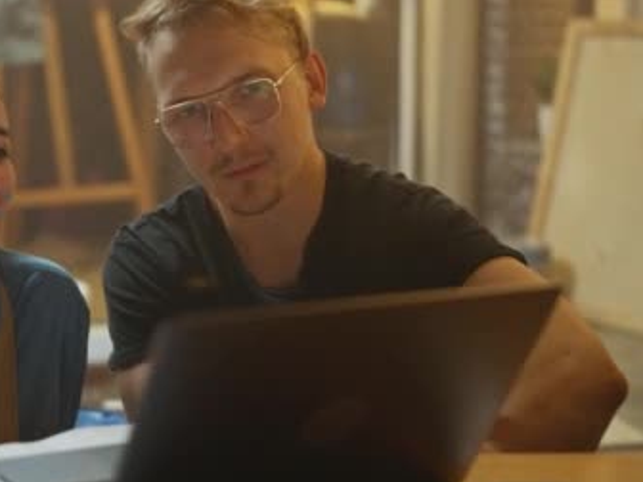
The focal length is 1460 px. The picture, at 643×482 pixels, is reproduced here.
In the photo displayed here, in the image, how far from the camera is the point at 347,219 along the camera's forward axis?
5.76 feet

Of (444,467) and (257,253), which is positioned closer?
(444,467)

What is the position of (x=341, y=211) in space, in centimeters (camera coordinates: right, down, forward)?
(2, -4, 176)

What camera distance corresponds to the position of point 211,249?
172 cm

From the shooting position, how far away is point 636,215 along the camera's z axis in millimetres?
4642

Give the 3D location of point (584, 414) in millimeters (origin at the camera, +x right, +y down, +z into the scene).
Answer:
(263, 173, 1482)

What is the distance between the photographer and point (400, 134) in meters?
5.75

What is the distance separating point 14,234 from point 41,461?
435 centimetres

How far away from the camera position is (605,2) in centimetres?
555

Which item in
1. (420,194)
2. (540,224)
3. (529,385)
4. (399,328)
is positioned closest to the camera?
(399,328)

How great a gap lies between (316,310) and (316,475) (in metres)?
0.20

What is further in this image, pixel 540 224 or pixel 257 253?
pixel 540 224

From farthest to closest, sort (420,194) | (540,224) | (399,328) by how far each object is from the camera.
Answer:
(540,224) > (420,194) > (399,328)

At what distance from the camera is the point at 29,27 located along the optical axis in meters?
4.62

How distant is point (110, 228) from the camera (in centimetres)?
582

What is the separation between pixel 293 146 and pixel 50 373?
1.43ft

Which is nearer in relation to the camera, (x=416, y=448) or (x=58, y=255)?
(x=416, y=448)

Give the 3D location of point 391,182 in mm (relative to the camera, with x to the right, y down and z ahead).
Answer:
(85, -71, 1790)

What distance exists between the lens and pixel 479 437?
117cm

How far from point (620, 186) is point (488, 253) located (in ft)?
10.2

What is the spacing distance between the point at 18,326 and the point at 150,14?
443 millimetres

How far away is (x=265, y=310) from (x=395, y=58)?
5010 millimetres

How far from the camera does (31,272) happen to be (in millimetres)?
1884
